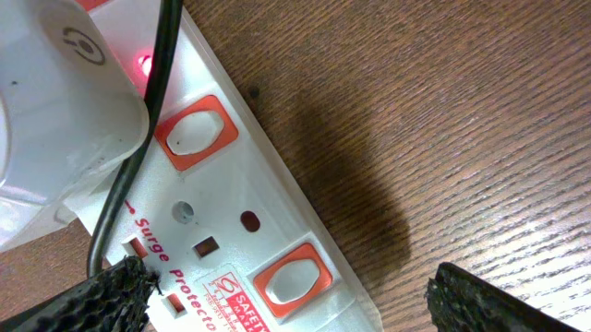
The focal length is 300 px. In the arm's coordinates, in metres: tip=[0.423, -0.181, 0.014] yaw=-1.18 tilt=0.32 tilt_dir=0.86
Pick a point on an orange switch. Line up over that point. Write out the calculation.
Orange switch: at (291, 276)
Where the gripper would land: (292, 274)
Error right in the image ≈ 0.000 m
Error up in the image ≈ 0.001 m
Image right, in the arm's axes = (cos(yaw), sin(yaw)) = (cos(-1.18), sin(-1.18)) = (0.381, -0.925)
Image up, in the arm's axes = (-sin(yaw), cos(yaw)) = (0.925, 0.381)
Move = error right · image right + error up · image up = 0.000 · (0.381, -0.925) + 0.001 · (0.925, 0.381) = (0.001, 0.000) m
Target = tip + move = (0.423, -0.181) + (0.001, 0.000) = (0.424, -0.181) m
Distance to move = √(0.001² + 0.000²) = 0.001 m
Lined up to begin with (within 0.02 m)? 0.001 < 0.02, so yes
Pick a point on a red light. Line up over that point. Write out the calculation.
Red light: at (143, 64)
Where the gripper would land: (292, 274)
Error right in the image ≈ -0.044 m
Error up in the image ≈ 0.065 m
Image right, in the arm's axes = (cos(yaw), sin(yaw)) = (cos(-1.18), sin(-1.18)) = (0.381, -0.925)
Image up, in the arm's axes = (-sin(yaw), cos(yaw)) = (0.925, 0.381)
Move = error right · image right + error up · image up = -0.044 · (0.381, -0.925) + 0.065 · (0.925, 0.381) = (0.043, 0.065) m
Target = tip + move = (0.423, -0.181) + (0.043, 0.065) = (0.466, -0.116) m
Distance to move = √(0.043² + 0.065²) = 0.078 m
Lined up to begin with (within 0.02 m)? 0.078 ≥ 0.02, so no
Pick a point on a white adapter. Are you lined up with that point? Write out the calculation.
White adapter: at (55, 92)
Where the gripper would land: (292, 274)
Error right in the image ≈ -0.041 m
Error up in the image ≈ 0.054 m
Image right, in the arm's axes = (cos(yaw), sin(yaw)) = (cos(-1.18), sin(-1.18)) = (0.381, -0.925)
Image up, in the arm's axes = (-sin(yaw), cos(yaw)) = (0.925, 0.381)
Move = error right · image right + error up · image up = -0.041 · (0.381, -0.925) + 0.054 · (0.925, 0.381) = (0.034, 0.058) m
Target = tip + move = (0.423, -0.181) + (0.034, 0.058) = (0.457, -0.123) m
Distance to move = √(0.034² + 0.058²) = 0.067 m
Lined up (within 0.02 m)? 0.067 ≥ 0.02, so no
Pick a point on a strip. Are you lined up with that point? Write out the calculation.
Strip: at (231, 212)
Where the gripper would land: (292, 274)
Error right in the image ≈ -0.018 m
Error up in the image ≈ 0.020 m
Image right, in the arm's axes = (cos(yaw), sin(yaw)) = (cos(-1.18), sin(-1.18)) = (0.381, -0.925)
Image up, in the arm's axes = (-sin(yaw), cos(yaw)) = (0.925, 0.381)
Move = error right · image right + error up · image up = -0.018 · (0.381, -0.925) + 0.020 · (0.925, 0.381) = (0.012, 0.024) m
Target = tip + move = (0.423, -0.181) + (0.012, 0.024) = (0.435, -0.157) m
Distance to move = √(0.012² + 0.024²) = 0.027 m
Lined up (within 0.02 m)? 0.027 ≥ 0.02, so no
